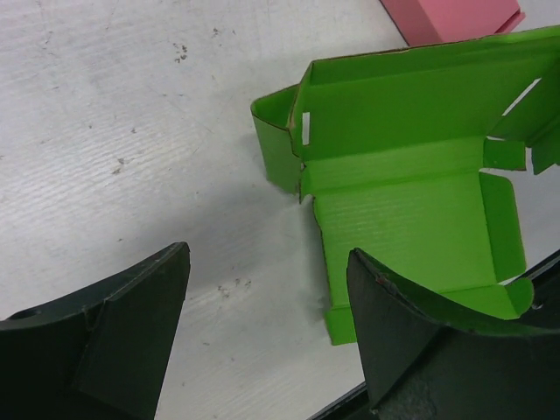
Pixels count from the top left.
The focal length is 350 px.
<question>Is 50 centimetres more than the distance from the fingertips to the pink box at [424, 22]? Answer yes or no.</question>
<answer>yes</answer>
